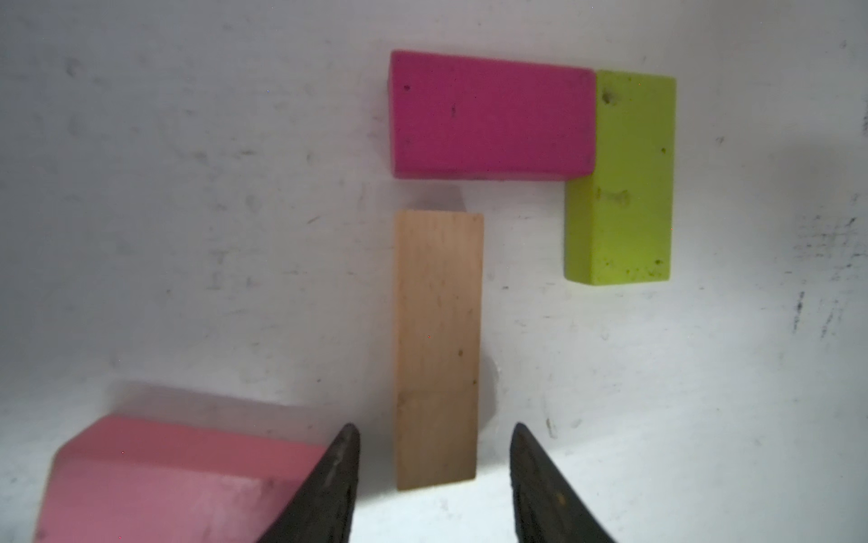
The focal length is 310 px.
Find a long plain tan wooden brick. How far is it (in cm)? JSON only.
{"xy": [436, 329], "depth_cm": 8.5}
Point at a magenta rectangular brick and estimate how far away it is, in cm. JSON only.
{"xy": [491, 114], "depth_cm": 8.4}
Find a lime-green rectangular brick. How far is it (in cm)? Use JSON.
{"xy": [620, 188], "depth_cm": 9.4}
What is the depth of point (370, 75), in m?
0.090
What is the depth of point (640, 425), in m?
0.121
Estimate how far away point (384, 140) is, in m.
0.092
